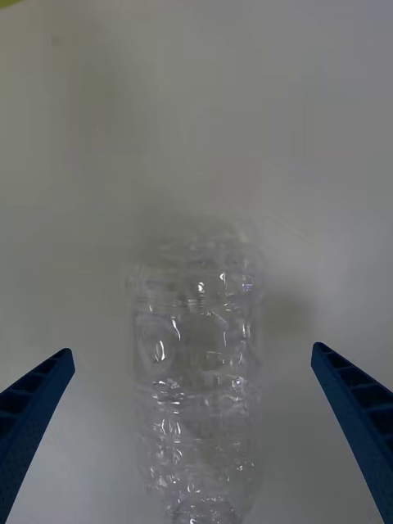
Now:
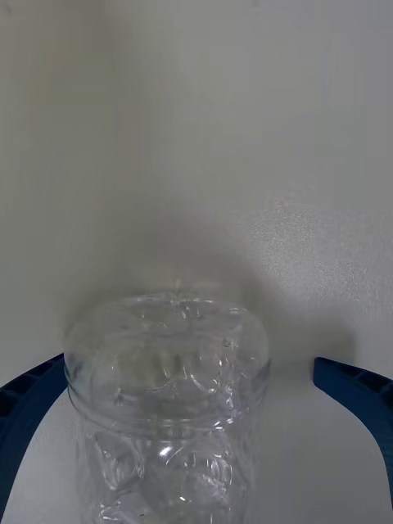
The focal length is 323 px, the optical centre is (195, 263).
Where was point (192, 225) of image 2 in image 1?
[201, 193]
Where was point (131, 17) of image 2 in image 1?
[145, 43]
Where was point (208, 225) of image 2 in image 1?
[213, 192]
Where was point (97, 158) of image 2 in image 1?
[125, 148]
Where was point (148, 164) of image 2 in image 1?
[164, 149]
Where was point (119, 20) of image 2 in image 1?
[136, 46]
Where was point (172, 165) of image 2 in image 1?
[182, 148]
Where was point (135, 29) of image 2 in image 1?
[148, 51]
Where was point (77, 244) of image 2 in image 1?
[114, 215]
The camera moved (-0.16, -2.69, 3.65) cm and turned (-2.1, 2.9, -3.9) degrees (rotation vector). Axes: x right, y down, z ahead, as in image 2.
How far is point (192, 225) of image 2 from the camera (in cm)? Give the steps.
Match in image 1: (201, 193)
Lens distortion: small
Without the rotation = (201, 193) rotated by (2.1, -2.9, 3.9) degrees = (190, 181)
Parallax in y = 181 − 225 = -44 px
Pixels from centre = 181 − 263 = -82 px
Depth = (focal length × move down − pixels from centre × move ahead) / parallax = (323 × (-2.69) − (-82) × 3.65) / (-44) = (-868.87 − (-299.3)) / (-44) = -569.57 / (-44) = 12.9 cm
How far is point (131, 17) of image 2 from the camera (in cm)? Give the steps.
Match in image 1: (145, 43)
Lens distortion: small
Without the rotation = (145, 43) rotated by (2.1, -2.9, 3.9) degrees = (143, 20)
Parallax in x = 143 − 131 = 12 px
Pixels from centre = 143 − 195 = -52 px
Depth = (focal length × move right − pixels from centre × move ahead) / parallax = (323 × (-0.16) − (-52) × 3.65) / 12 = (-51.68 − (-189.8)) / 12 = 138.12 / 12 = 11.5 cm
